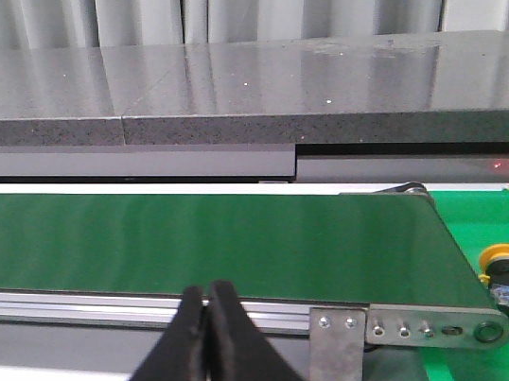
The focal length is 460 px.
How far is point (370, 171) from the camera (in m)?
0.60
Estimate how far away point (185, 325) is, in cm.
9.1
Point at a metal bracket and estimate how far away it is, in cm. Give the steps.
Position in the image: (337, 330)
Edge pixels: (309, 348), (362, 350)
Size in the image = √((362 - 309)² + (350 - 348)²) = 53 px
Real size ≈ 3.3 cm
Depth = focal length × real size / size in the image = 460 × 3.3 / 53 = 28.6 cm
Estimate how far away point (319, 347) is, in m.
0.30
